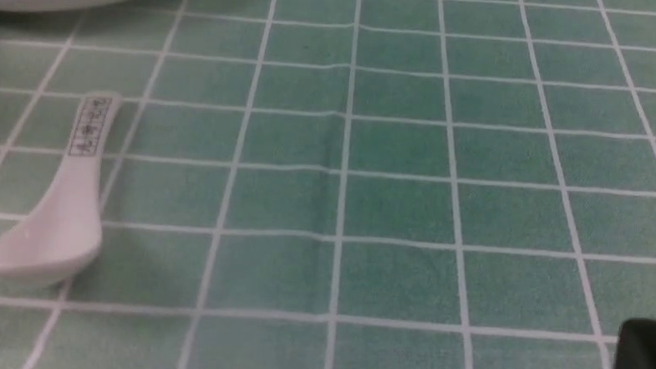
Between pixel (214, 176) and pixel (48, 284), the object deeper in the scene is pixel (214, 176).
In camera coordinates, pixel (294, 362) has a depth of 26.3 cm.
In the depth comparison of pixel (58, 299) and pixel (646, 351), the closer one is pixel (646, 351).
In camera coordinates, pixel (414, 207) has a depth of 32.0 cm.
